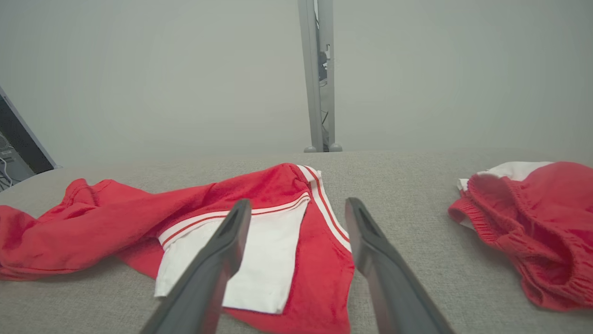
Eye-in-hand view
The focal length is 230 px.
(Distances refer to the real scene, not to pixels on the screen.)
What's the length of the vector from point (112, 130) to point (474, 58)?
About 105.7 centimeters.
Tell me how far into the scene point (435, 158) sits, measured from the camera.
Point (435, 158) sits about 35.6 centimeters away.
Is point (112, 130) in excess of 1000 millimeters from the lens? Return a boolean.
false
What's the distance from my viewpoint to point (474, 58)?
55.7 centimeters, roughly.
